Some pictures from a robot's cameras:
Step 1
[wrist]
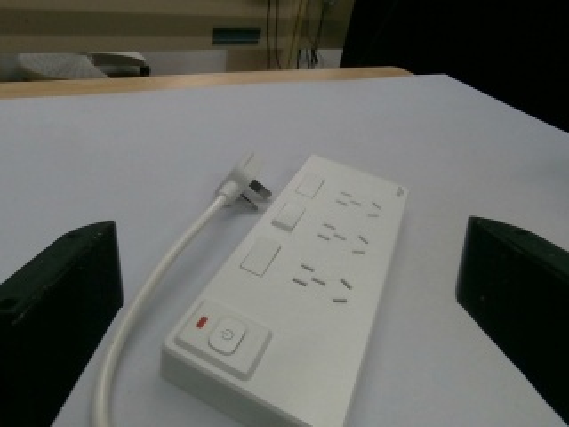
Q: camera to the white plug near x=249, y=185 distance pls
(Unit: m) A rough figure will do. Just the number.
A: 0.29
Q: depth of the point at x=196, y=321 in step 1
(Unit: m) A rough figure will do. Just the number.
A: 0.18
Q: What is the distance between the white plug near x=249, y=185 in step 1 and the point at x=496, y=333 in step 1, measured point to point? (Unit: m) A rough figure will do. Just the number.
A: 0.21
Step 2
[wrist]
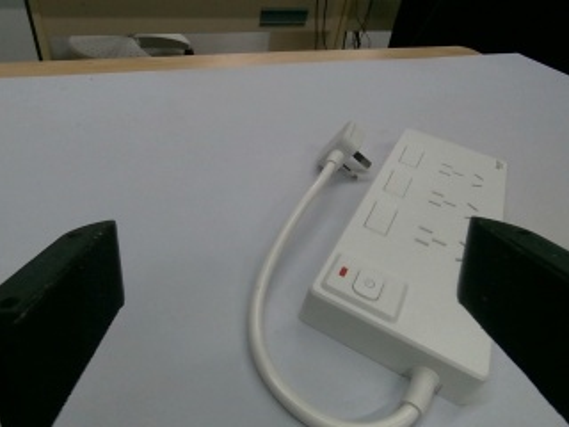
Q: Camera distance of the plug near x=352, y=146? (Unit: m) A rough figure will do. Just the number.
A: 0.29
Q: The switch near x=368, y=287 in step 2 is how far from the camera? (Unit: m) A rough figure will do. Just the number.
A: 0.20
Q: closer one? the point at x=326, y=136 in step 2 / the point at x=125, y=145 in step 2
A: point at x=125, y=145 in step 2
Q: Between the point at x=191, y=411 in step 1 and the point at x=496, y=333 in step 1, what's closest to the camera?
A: point at x=496, y=333 in step 1
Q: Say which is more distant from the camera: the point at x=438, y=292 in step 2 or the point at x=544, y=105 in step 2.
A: point at x=544, y=105 in step 2
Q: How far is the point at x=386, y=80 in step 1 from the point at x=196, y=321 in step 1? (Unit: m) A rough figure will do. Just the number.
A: 0.53
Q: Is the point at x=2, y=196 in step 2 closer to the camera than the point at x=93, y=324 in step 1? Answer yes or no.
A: No.
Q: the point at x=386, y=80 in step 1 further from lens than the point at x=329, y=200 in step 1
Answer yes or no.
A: Yes.
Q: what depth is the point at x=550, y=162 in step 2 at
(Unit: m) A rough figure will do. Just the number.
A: 0.39
